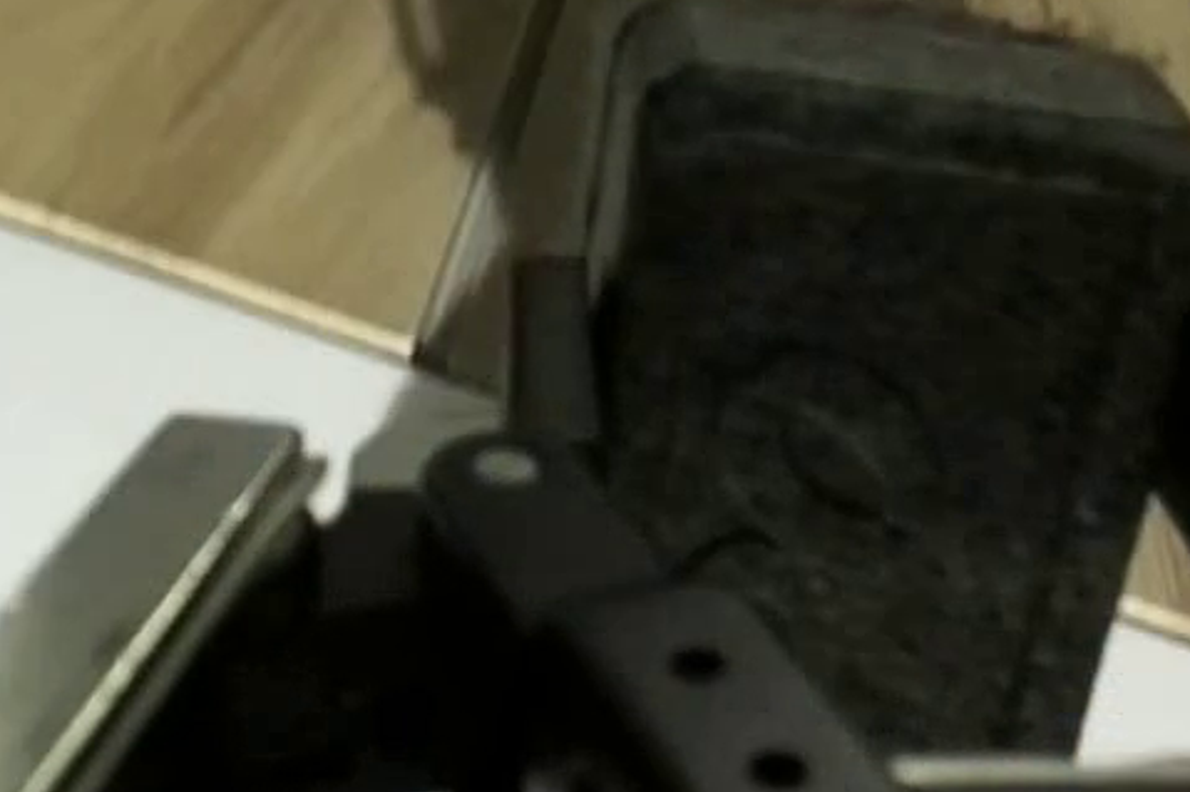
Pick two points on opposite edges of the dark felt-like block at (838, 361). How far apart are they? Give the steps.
Physical span ≈ 4.9 cm
Endpoints: (567, 297), (1157, 438)
Span in the image = √((1157 − 567)² + (438 − 297)²) = 607 px
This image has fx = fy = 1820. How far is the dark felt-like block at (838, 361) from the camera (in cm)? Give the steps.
Depth = focal length × physical span / span in the image = 1820 × 4.9 / 607 = 14.7 cm
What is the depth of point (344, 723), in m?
0.12
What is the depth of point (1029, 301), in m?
0.14
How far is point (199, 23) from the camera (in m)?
0.58
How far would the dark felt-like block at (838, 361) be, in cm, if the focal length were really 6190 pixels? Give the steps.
Depth = focal length × physical span / span in the image = 6190 × 4.9 / 607 = 50.0 cm
